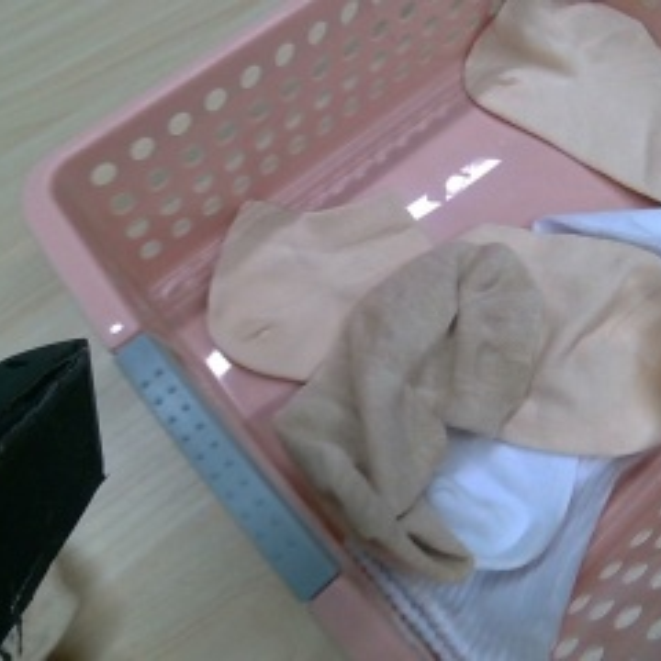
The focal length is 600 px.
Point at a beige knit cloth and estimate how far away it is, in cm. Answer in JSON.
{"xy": [428, 364], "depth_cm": 21.0}
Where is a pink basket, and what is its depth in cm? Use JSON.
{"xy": [323, 117], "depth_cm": 24.8}
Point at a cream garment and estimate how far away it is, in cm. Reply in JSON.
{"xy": [571, 72], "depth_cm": 28.0}
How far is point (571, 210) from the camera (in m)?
0.261
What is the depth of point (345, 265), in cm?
24.7
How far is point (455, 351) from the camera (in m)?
0.211
